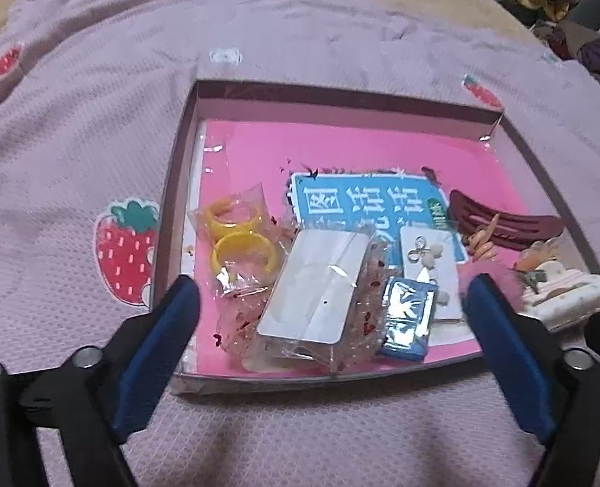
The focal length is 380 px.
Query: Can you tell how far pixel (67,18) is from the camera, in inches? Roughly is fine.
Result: ~13 inches
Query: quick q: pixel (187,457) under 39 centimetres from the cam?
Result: Yes
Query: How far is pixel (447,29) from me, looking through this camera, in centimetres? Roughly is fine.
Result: ~52 centimetres
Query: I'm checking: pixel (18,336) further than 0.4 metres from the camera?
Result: No
